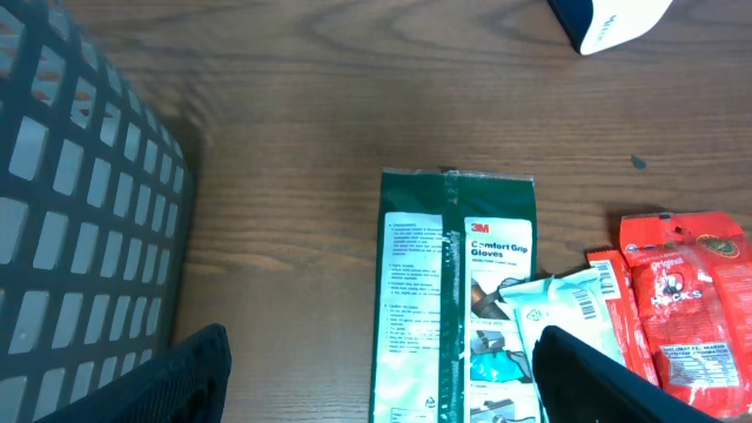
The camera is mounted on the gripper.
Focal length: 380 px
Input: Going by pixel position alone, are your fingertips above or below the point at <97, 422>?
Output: above
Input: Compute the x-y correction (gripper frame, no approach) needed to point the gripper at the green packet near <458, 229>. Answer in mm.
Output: right 70, down 88
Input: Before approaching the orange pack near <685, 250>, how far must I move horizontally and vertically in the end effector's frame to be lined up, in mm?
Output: right 248, down 90
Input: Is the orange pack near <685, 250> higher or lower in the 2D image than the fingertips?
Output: higher
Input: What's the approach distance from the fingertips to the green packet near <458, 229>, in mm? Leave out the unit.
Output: 221
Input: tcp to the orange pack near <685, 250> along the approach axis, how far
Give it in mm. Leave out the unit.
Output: 190
